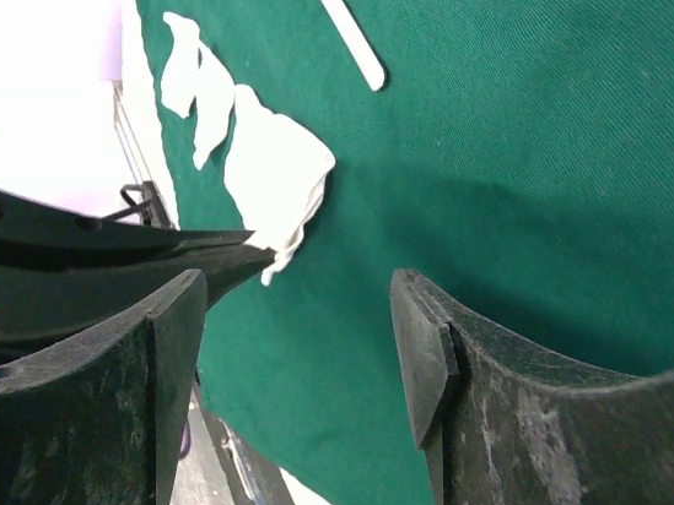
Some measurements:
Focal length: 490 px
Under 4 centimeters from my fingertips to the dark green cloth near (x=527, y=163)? No
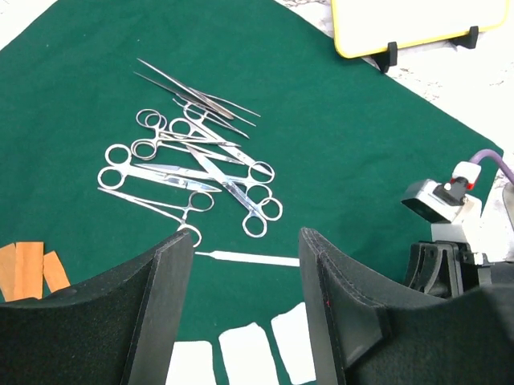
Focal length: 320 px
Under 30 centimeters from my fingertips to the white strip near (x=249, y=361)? Yes
